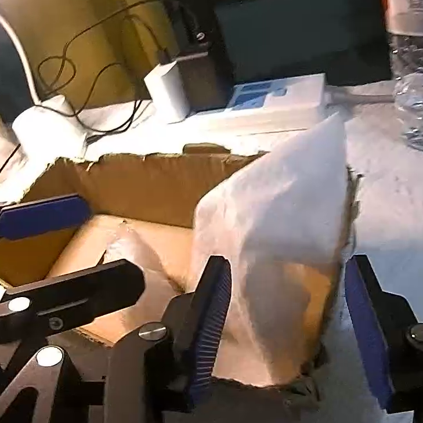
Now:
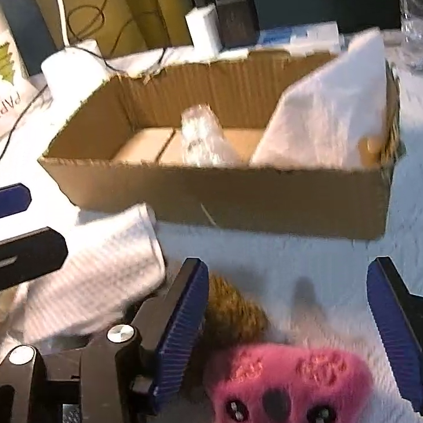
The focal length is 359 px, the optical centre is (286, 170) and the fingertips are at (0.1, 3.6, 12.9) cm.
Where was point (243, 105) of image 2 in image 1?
[187, 202]
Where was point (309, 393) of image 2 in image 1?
out of view
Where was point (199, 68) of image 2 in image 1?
[135, 161]
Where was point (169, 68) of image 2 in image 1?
[108, 157]
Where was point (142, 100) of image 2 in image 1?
[90, 186]
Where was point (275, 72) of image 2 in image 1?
[216, 172]
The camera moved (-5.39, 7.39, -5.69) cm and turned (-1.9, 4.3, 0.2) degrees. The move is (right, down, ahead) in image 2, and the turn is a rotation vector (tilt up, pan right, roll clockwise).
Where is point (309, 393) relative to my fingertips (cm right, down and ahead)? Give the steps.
In image 1: out of view, so can't triangulate
Depth ≈ 12.5 cm
Right of the camera ≈ 0.9 cm
Down from the camera ≈ 9.1 cm
From the fingertips = (right, down, depth) - fingertips = (0.9, 9.1, 12.5) - (0.1, 3.6, 12.9) = (0.8, 5.5, -0.4) cm
Would the fingertips close on that exact spot? no
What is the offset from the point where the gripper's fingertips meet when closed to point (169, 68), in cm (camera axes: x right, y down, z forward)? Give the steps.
In image 1: (108, 157)
Lens distortion: too large to triangulate
Depth ≈ 30.1 cm
Right of the camera ≈ -10.5 cm
Down from the camera ≈ -9.2 cm
From the fingertips = (right, down, depth) - fingertips = (-10.5, -9.2, 30.1) - (0.1, 3.6, 12.9) = (-10.6, -12.8, 17.2) cm
Would the fingertips close on that exact spot? no
